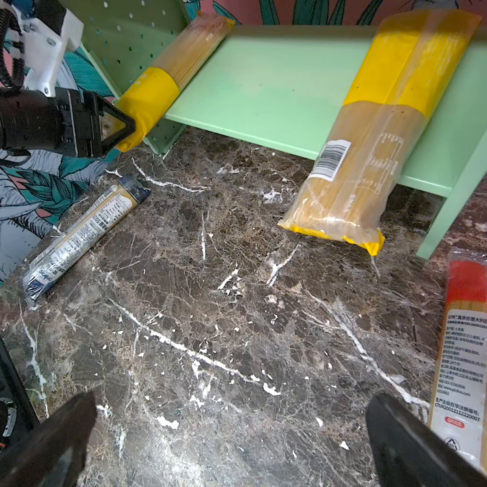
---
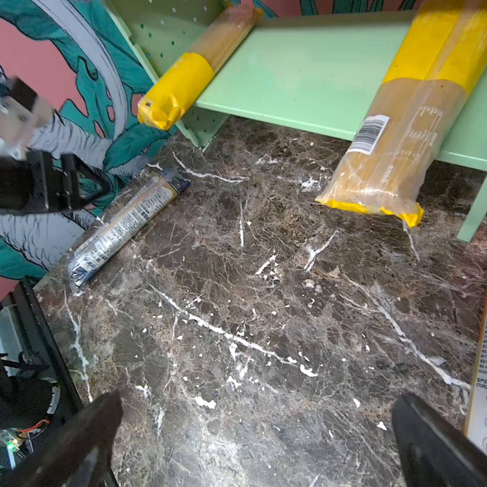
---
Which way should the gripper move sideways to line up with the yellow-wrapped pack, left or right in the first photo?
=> left
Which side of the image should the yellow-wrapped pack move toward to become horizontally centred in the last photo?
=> right
